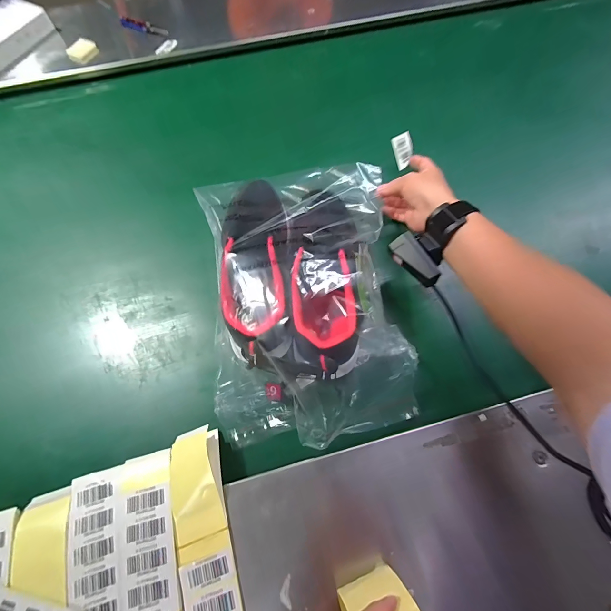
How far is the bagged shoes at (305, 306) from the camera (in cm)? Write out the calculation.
Edges: (318, 168), (316, 449)
Physical size ~ 35.4 cm
Apparent size = sqrt((318 - 316)**2 + (449 - 168)**2) = 281 px
Focal length ~ 320 px
Depth = focal length * physical size / apparent size = 320 * 35.4 / 281 = 40.3 cm
